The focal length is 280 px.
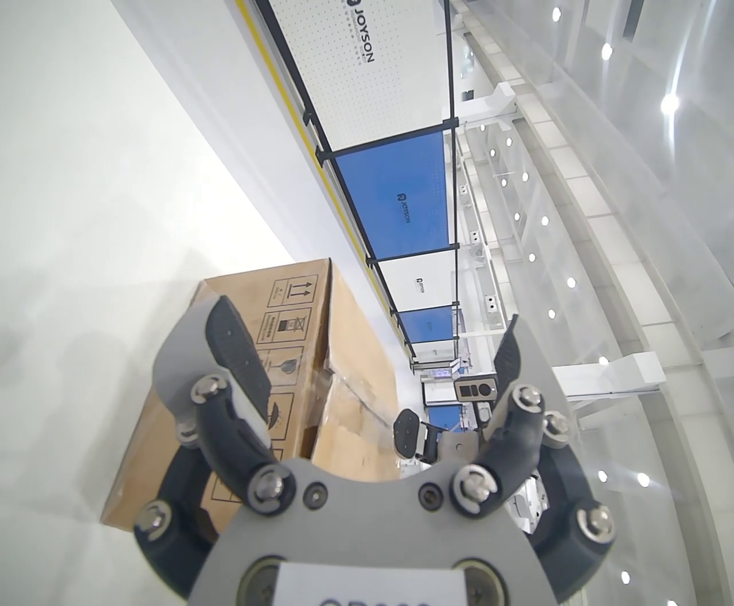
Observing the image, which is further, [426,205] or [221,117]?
[426,205]

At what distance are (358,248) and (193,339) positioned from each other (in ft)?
10.299

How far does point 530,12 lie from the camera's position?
210.70 inches

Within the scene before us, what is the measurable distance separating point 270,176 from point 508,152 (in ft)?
23.323

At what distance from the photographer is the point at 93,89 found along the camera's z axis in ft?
0.703

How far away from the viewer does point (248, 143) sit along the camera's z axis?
1446mm

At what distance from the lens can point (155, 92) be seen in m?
0.274

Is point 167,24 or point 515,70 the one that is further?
point 515,70

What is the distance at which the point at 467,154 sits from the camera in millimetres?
7280

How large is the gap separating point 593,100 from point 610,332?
13.777 feet

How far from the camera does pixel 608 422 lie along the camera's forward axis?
198.66 inches

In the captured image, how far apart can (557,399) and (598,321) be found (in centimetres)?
636.9

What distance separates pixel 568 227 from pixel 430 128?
4809 millimetres

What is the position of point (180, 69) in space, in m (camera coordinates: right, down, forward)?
(-0.792, -0.964, 1.046)

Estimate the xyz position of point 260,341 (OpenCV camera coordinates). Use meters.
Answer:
(-0.099, 0.033, 0.239)

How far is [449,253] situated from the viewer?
11.076 ft

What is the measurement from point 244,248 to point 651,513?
682.3 centimetres

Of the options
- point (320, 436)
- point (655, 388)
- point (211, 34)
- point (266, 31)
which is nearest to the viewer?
point (320, 436)

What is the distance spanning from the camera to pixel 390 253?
3.390 metres

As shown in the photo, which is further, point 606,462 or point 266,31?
point 606,462

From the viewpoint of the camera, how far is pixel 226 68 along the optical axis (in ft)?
4.327

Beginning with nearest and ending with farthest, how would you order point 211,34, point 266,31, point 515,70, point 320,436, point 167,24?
point 320,436, point 167,24, point 211,34, point 266,31, point 515,70

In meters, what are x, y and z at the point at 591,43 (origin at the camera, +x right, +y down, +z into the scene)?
(3.808, -4.543, 4.210)
